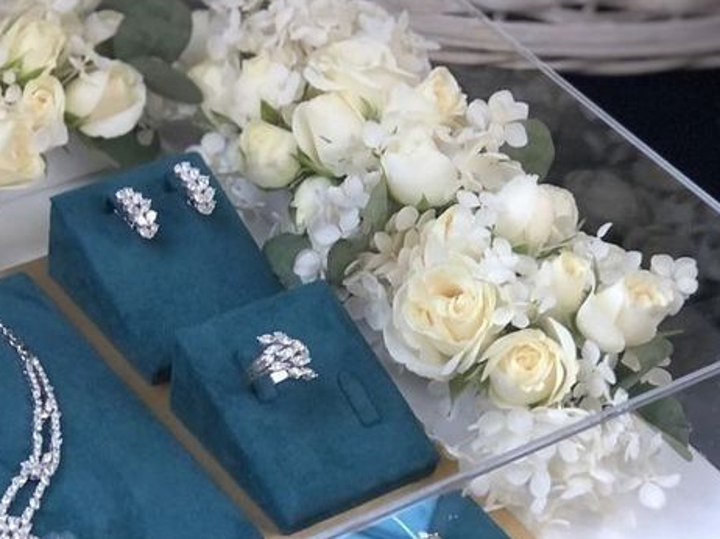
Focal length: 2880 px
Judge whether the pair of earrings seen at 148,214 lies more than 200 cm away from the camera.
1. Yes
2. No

2.

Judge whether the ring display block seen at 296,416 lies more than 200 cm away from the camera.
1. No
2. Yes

1.

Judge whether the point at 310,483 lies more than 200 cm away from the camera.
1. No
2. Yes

1.

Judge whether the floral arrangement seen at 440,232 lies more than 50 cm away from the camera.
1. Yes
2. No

1.

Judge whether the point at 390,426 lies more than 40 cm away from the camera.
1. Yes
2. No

1.

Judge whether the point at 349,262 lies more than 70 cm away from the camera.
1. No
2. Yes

2.

